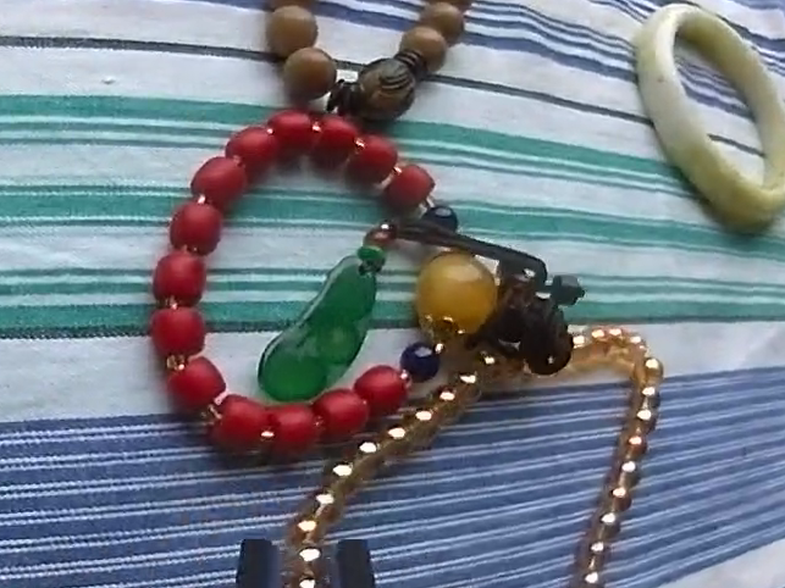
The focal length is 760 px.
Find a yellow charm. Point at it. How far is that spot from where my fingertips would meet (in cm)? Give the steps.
Where the fingertips would meet: pixel (295, 568), depth ≈ 13.1 cm
Yellow charm: pixel (457, 293), depth ≈ 14.4 cm
Forward = object depth - fingertip depth = 14.4 - 13.1 = 1.3 cm
Right of the fingertips ≈ 3.1 cm
Down from the fingertips ≈ -5.0 cm
Distance = sqrt(forward^2 + right^2 + down^2) = sqrt(1.3^2 + 3.1^2 + (-5.0)^2) = 6.0 cm
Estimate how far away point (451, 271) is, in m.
0.144
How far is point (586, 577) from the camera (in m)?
0.158
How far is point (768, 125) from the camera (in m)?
0.220
